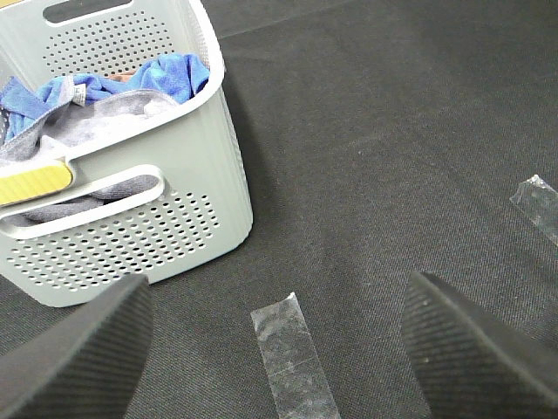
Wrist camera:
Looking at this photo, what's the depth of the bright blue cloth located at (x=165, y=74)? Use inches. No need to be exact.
Close to 20 in.

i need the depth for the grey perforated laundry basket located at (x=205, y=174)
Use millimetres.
The grey perforated laundry basket located at (x=205, y=174) sits about 352 mm away.

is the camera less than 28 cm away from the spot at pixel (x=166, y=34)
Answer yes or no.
No

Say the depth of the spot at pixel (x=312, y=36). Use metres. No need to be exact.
I'd say 0.70 m.

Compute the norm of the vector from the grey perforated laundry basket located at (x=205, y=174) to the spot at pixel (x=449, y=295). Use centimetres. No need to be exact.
Straight line: 27 cm.

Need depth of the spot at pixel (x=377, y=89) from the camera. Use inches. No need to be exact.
Looks like 23 in.

